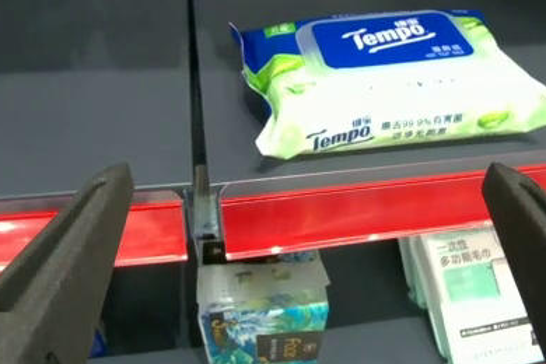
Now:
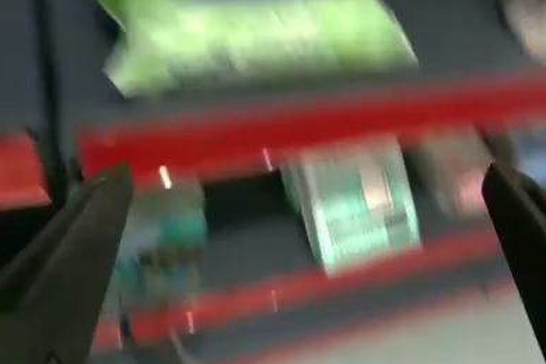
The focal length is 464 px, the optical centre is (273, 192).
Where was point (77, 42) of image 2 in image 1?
[222, 117]
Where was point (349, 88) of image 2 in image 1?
[493, 155]
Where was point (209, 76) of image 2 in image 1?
[347, 141]
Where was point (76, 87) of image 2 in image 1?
[220, 154]
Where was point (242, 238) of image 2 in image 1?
[362, 337]
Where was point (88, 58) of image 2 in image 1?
[232, 130]
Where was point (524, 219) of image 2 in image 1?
on the gripper
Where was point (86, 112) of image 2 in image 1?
[228, 175]
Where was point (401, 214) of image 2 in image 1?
hidden
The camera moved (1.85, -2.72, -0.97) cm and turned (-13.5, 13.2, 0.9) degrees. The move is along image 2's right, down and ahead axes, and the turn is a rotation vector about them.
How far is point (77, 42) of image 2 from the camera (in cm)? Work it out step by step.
Match in image 1: (222, 117)
Lens distortion: small
Corrected for the turn = (222, 117) rotated by (13.5, -13.2, -0.9) degrees = (98, -9)
Disparity in y = -9 − 42 = -51 px
Pixels from centre = -9 − 192 = -201 px
Depth = (focal length × move down − pixels from centre × move ahead) / disparity = (464 × (-2.72) − (-201) × (-0.97)) / (-51) = (-1262.08 − 194.97) / (-51) = -1457.05 / (-51) = 28.6 cm
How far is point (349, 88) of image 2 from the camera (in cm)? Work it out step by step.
Match in image 1: (493, 155)
Lens distortion: small
Corrected for the turn = (493, 155) rotated by (13.5, -13.2, -0.9) degrees = (378, 45)
Disparity in y = 45 − 88 = -43 px
Pixels from centre = 45 − 192 = -147 px
Depth = (focal length × move down − pixels from centre × move ahead) / disparity = (464 × (-2.72) − (-147) × (-0.97)) / (-43) = (-1262.08 − 142.59) / (-43) = -1404.67 / (-43) = 32.7 cm
